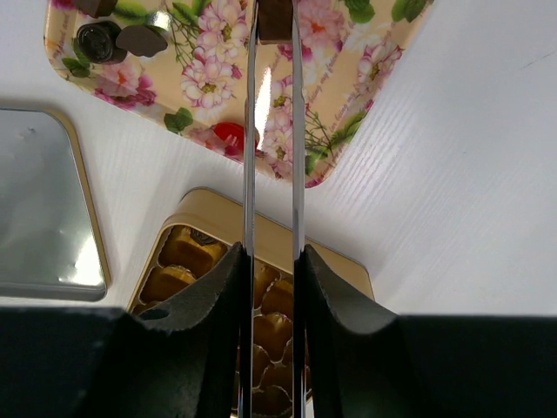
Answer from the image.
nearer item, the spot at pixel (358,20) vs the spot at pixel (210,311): The spot at pixel (210,311)
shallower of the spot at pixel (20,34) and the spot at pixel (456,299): The spot at pixel (20,34)
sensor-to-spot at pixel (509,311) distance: 31.8 centimetres
